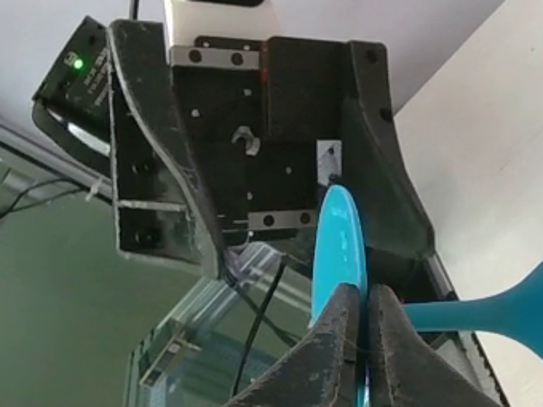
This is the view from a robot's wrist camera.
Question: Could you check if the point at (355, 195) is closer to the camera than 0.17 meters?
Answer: no

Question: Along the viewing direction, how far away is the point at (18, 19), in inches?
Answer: 29.3 inches

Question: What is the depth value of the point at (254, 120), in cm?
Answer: 31.1 centimeters

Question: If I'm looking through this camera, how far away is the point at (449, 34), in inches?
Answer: 30.6 inches

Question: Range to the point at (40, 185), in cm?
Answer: 83.5 centimeters

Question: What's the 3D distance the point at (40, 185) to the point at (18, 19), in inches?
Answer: 8.0 inches

